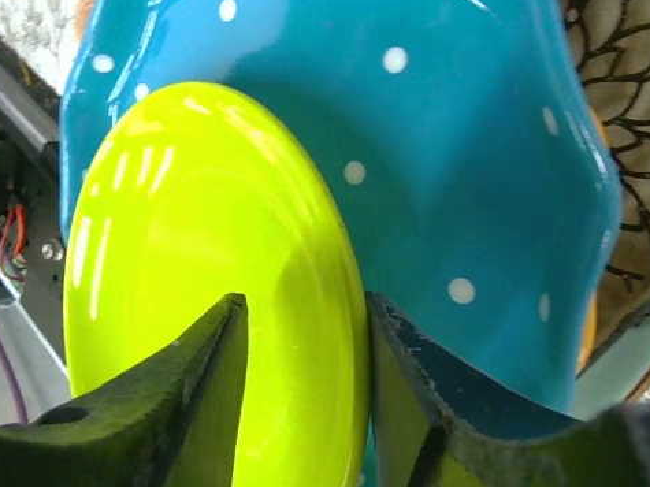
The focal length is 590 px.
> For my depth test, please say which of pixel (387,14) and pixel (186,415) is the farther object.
Pixel (387,14) lies farther out.
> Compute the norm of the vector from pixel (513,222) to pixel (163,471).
My estimate is 10.1 centimetres.
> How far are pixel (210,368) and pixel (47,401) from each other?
Best guess: 38.6 centimetres.
